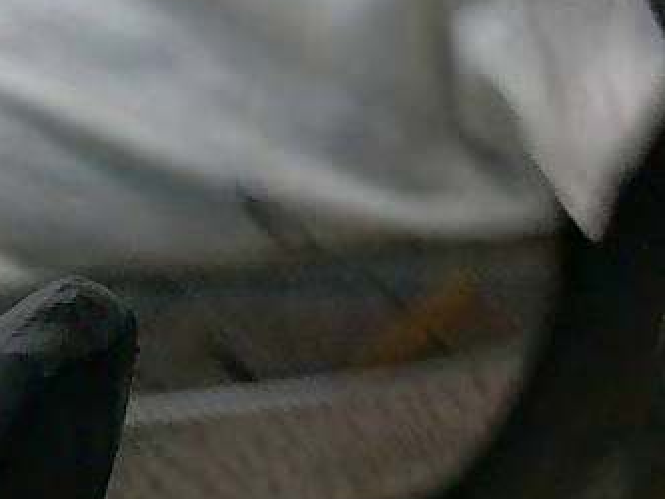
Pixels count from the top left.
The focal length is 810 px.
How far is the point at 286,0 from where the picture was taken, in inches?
10.4 inches
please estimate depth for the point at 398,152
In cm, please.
28.6 centimeters
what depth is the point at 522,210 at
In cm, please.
31.3 centimeters
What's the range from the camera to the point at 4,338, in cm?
7.7 centimeters
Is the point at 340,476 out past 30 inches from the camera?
no
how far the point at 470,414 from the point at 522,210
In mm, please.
159 millimeters
